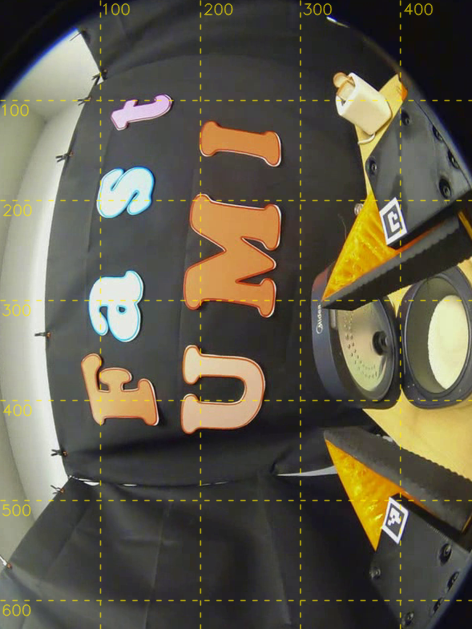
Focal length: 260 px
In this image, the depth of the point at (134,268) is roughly 770 millimetres.
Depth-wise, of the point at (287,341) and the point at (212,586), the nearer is the point at (212,586).
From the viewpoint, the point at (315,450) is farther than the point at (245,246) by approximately 140 millimetres.
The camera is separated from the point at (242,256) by 770 millimetres.
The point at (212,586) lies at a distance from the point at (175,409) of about 609 millimetres.
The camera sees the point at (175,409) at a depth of 825 millimetres.
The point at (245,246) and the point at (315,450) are 844 millimetres apart.
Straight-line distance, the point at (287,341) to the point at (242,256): 316 millimetres.
